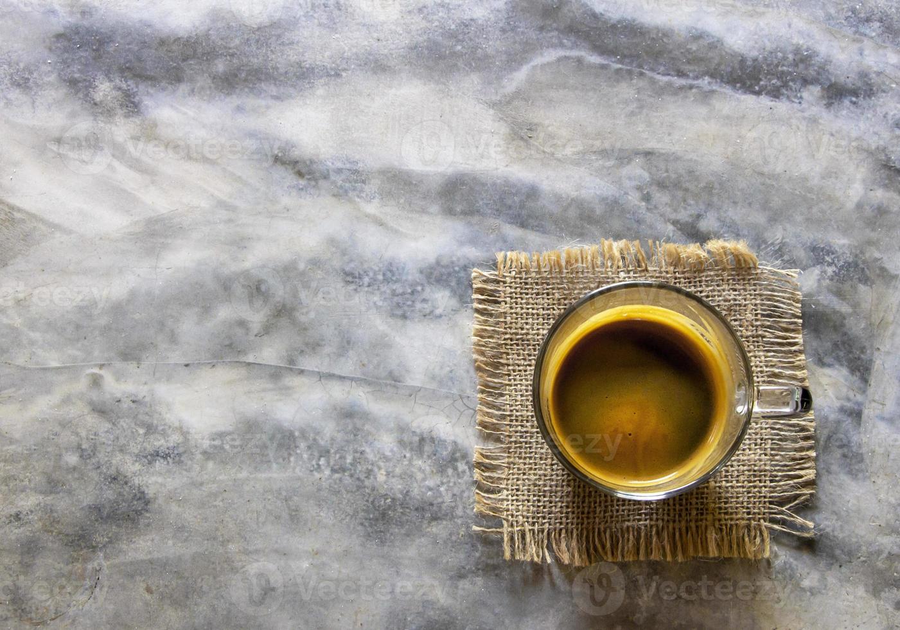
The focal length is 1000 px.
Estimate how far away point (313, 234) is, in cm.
39.8
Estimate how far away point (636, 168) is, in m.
0.397
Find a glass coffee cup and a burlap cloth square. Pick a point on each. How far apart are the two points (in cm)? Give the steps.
Glass coffee cup: pixel (649, 391), depth: about 36.2 cm
Burlap cloth square: pixel (583, 508), depth: about 38.3 cm
Gap in the image plane: about 5.1 cm
Depth gap = 38.3 - 36.2 = 2.1 cm
Total distance = sqrt(gap in the image plane^2 + depth gap^2) = sqrt(5.1^2 + 2.1^2) = 5.5 cm
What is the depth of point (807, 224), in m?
0.396
